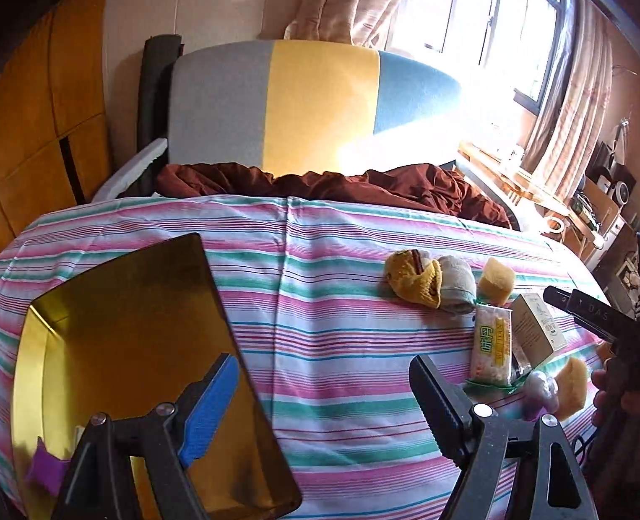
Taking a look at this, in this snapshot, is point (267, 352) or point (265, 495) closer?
point (265, 495)

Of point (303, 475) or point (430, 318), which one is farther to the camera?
point (430, 318)

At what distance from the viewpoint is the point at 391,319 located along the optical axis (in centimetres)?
27.3

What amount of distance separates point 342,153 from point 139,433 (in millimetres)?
958

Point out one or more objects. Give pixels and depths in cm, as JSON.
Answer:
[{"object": "gold box", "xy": [116, 328], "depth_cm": 20.6}, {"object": "striped chair", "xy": [284, 106], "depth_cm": 77.5}, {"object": "brown cloth", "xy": [326, 182], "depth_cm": 44.8}]

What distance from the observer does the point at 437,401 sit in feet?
0.24

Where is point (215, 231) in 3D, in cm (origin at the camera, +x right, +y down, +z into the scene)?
(-15.2, -4.3, 35.2)

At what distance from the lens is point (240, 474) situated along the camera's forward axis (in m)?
0.12

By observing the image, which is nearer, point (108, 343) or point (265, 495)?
point (265, 495)

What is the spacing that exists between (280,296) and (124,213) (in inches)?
14.33

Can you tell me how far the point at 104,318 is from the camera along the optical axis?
0.698ft

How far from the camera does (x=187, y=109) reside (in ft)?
2.40

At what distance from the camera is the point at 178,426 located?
2.29 inches

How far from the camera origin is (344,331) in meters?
0.25

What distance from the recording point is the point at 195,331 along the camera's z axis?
20.2 cm

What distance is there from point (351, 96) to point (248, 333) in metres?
0.86

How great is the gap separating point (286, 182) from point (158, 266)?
0.29 meters

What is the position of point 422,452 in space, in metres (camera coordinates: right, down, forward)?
(0.090, 0.164, 0.163)
